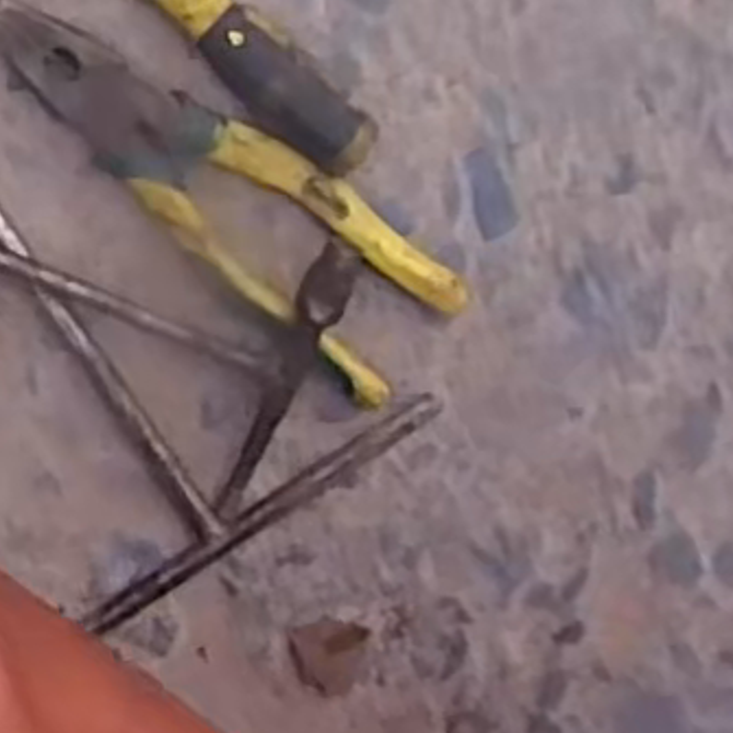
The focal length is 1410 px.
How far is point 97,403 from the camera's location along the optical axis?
1.668ft

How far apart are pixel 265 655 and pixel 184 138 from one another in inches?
7.81

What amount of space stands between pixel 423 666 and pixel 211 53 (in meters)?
0.247

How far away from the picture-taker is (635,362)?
1.775ft

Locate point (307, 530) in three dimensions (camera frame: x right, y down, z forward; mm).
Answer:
(-22, 61, 532)

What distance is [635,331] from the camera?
536mm

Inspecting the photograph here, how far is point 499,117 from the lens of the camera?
0.515 meters

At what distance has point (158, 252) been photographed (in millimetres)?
497

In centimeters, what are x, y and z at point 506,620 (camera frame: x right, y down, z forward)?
(5.3, 9.6, 55.1)

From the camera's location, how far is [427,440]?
0.529 meters

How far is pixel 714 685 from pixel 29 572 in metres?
0.271

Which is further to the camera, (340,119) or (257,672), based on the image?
(257,672)

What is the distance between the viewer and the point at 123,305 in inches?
19.19

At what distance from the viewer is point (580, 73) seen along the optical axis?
51.7 cm

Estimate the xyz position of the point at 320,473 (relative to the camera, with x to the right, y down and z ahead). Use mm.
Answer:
(-17, 39, 525)

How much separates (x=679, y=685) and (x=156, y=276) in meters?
0.260

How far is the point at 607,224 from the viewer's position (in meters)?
0.527

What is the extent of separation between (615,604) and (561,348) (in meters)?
0.103

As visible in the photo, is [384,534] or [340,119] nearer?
[340,119]

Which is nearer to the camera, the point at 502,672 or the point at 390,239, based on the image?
the point at 390,239

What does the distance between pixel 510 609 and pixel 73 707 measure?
31.0 cm
